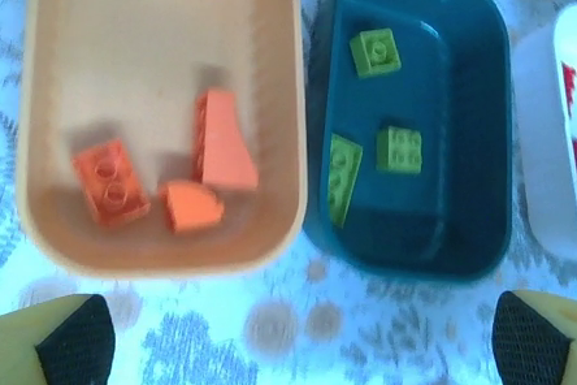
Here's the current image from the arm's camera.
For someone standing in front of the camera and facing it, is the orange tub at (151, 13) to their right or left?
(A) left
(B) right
B
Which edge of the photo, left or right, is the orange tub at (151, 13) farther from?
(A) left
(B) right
B
